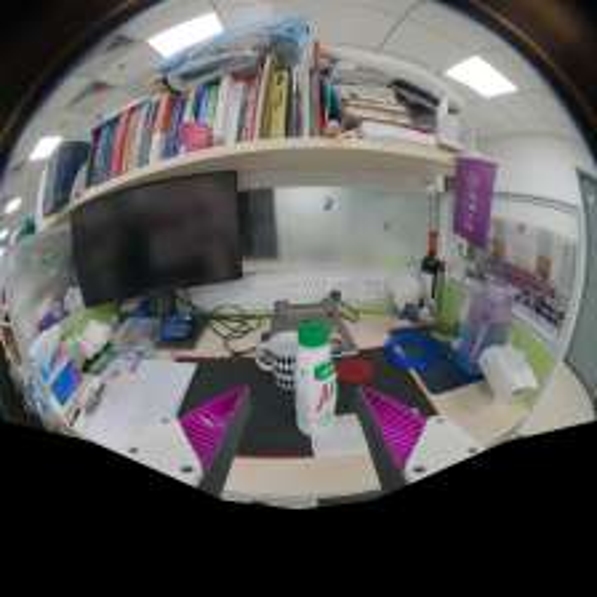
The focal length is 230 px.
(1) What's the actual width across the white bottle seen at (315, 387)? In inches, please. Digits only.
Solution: 2.2
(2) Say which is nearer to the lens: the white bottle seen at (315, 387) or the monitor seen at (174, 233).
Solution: white bottle
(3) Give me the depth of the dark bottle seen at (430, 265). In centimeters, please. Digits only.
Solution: 66.9
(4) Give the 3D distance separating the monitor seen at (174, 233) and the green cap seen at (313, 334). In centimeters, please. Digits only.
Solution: 50.4
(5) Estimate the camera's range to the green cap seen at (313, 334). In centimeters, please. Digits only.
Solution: 30.3
